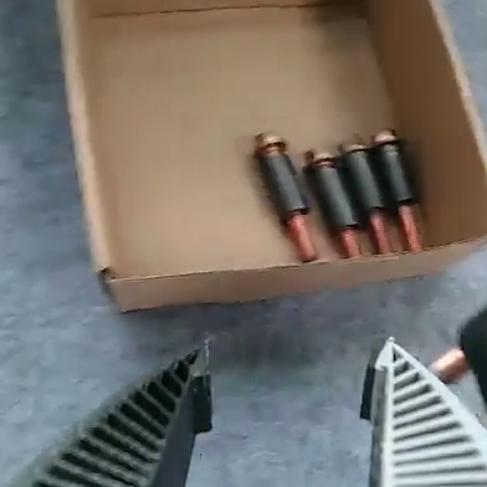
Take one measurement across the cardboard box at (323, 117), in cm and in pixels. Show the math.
Actual span ≈ 18.4 cm
Edge pixels: (76, 147), (471, 100)
Apparent span = √((471 − 76)² + (147 − 100)²) = 398 px
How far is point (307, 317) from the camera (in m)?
0.294
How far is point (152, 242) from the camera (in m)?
0.295
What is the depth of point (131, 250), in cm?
29.3
